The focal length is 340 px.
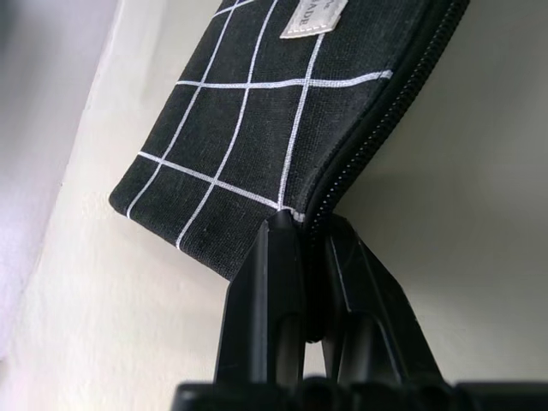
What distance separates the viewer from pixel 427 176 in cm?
9.3

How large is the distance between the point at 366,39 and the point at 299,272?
0.221 ft

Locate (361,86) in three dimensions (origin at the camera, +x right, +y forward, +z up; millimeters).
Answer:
(23, 87, 31)

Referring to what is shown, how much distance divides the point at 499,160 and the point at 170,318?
0.138 m

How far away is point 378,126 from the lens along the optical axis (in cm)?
8.1

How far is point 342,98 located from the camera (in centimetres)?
9.3

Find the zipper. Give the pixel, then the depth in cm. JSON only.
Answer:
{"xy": [360, 145], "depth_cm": 8.0}

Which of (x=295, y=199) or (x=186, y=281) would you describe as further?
(x=186, y=281)

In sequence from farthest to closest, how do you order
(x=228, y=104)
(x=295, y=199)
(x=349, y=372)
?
1. (x=228, y=104)
2. (x=295, y=199)
3. (x=349, y=372)

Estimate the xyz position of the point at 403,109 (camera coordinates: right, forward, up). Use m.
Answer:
(0.032, 0.082, 0.024)

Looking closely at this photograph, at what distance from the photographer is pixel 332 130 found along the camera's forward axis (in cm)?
9.1

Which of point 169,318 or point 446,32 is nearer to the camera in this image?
point 446,32

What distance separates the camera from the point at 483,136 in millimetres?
90

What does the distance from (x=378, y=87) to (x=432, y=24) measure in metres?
0.018

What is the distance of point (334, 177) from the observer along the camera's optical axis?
8.0cm

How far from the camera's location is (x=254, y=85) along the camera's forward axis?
13.2cm

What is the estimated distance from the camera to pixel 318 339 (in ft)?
0.250
